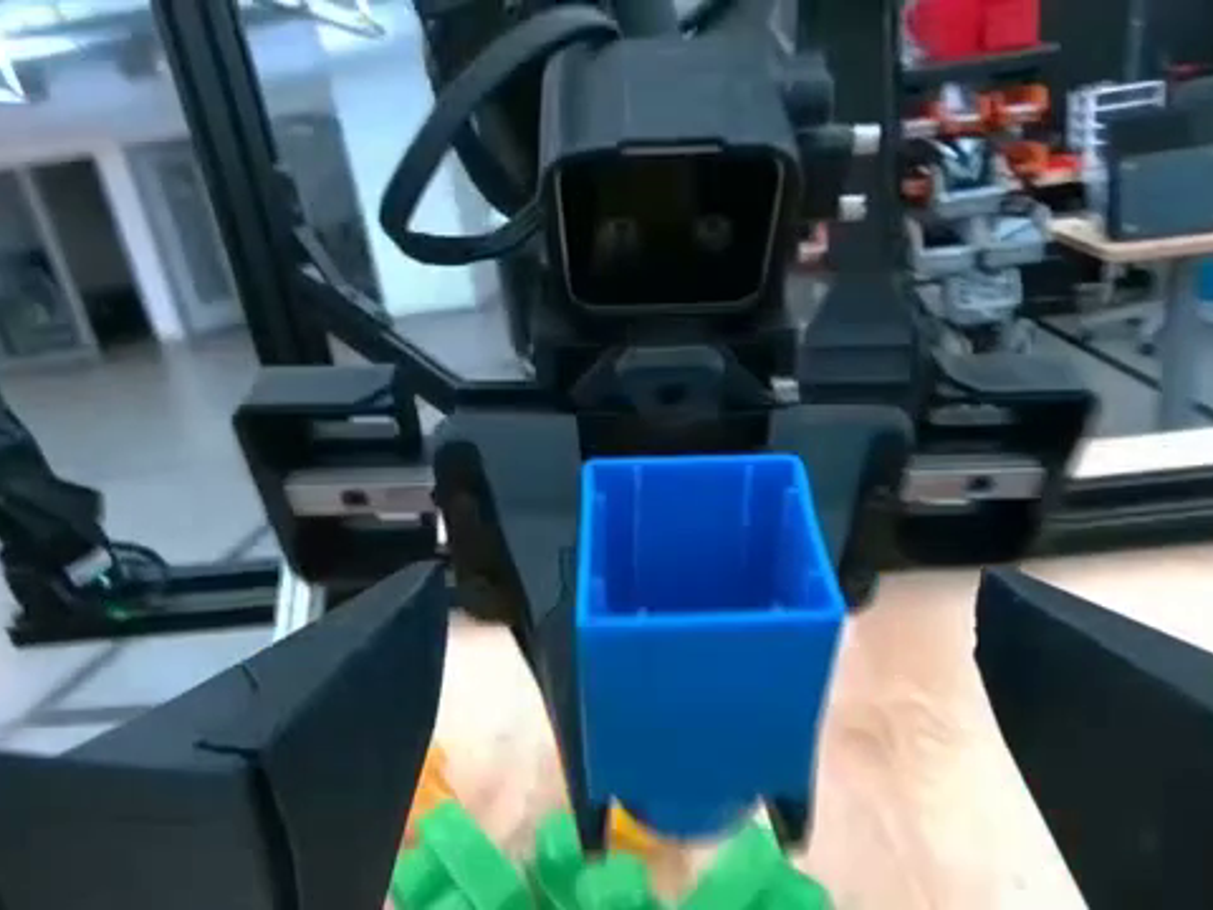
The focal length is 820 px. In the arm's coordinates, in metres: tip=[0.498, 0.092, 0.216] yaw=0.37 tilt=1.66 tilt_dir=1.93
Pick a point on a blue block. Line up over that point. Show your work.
Blue block: at (706, 585)
Spot straight below the gripper: (745, 785)
Error right in the image ≈ -0.001 m
Error up in the image ≈ 0.017 m
Image right, in the arm's axes = (cos(yaw), sin(yaw)) = (cos(0.37), sin(0.37)) = (0.932, 0.362)
Image up, in the arm's axes = (-sin(yaw), cos(yaw)) = (-0.362, 0.932)
Move = error right × image right + error up × image up = -0.001 × (0.932, 0.362) + 0.017 × (-0.362, 0.932) = (-0.007, 0.015) m
Goal = tip + move = (0.498, 0.092) + (-0.007, 0.015) = (0.491, 0.107) m
Distance to move = √((-0.007)² + 0.015²) = 0.017 m
Lined up already (within 0.02 m)? 0.017 < 0.02, so yes
